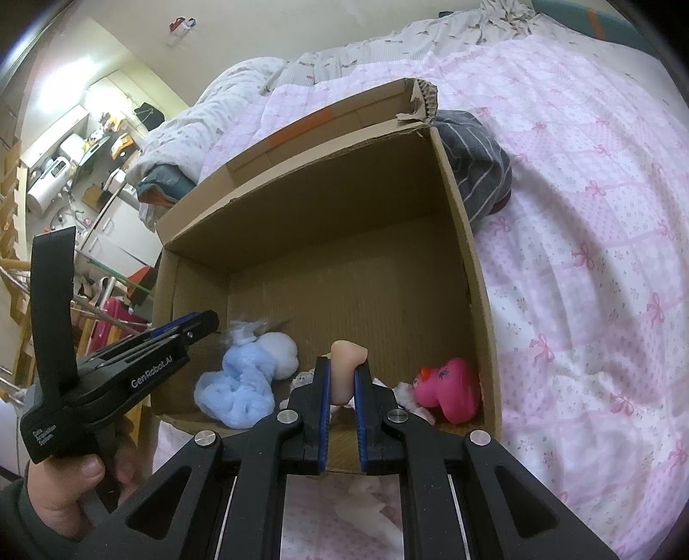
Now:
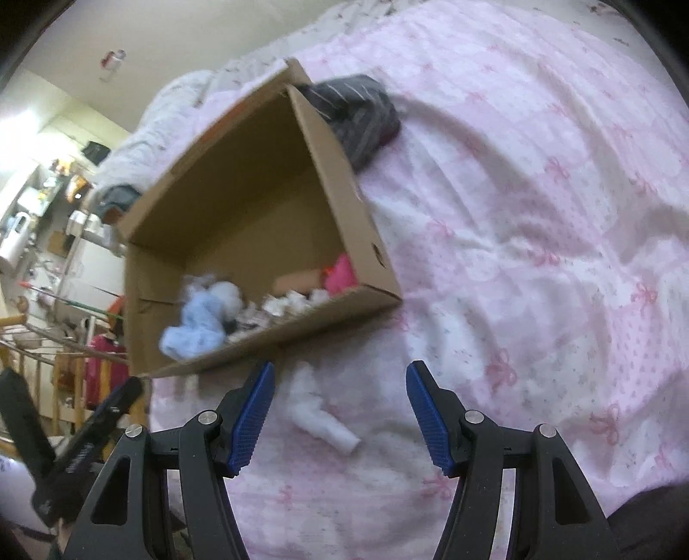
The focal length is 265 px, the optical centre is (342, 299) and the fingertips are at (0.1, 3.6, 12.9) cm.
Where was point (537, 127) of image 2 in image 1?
[647, 250]
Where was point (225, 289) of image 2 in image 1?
[280, 345]
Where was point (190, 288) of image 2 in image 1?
[237, 333]
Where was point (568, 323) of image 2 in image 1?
[619, 476]
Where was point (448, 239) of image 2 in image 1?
[547, 363]
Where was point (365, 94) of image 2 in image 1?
[492, 153]
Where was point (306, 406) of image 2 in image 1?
[366, 511]
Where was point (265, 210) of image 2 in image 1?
[344, 257]
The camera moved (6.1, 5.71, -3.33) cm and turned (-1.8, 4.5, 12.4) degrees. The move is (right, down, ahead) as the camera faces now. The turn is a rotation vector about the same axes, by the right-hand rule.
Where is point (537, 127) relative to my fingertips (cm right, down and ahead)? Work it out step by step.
Match in image 1: (647, 250)
Lens distortion: too large to triangulate
Depth: about 15.3 cm
Right of the camera: about 17.8 cm
Down from the camera: about -15.6 cm
From the fingertips = (right, down, depth) - fingertips = (17.8, -15.6, 15.3) - (0.1, 3.6, 12.9) = (17.7, -19.2, 2.4) cm
Between the fingers? no
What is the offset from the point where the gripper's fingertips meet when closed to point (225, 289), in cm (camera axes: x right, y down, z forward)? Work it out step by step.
Match in image 1: (280, 345)
Lens distortion: small
Without the rotation = (280, 345) rotated by (1.8, -4.5, -12.4) degrees = (269, 352)
Parallax in y = 352 - 289 = 63 px
Pixels from centre = 352 - 299 = 53 px
Depth = (focal length * move down - pixels from centre * move ahead) / parallax = (265 * 5.71 - 53 * (-3.33)) / 63 = (1513.15 - (-176.49)) / 63 = 1689.64 / 63 = 26.8 cm
Right of the camera: about -12.7 cm
Down from the camera: about -1.0 cm
From the fingertips = (right, down, depth) - fingertips = (-12.7, -1.0, 26.8) - (0.1, 3.6, 12.9) = (-12.8, -4.6, 13.9) cm
Between the fingers? no
